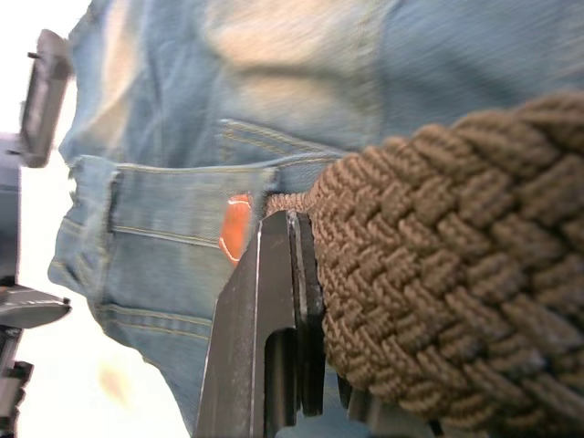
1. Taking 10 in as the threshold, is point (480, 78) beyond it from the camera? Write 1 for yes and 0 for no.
0
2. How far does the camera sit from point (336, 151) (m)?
0.145 m
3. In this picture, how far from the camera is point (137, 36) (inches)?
11.7 in
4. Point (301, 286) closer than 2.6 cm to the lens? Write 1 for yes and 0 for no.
0
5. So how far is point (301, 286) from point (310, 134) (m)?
0.103 m
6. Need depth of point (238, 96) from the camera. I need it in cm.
19.9 cm
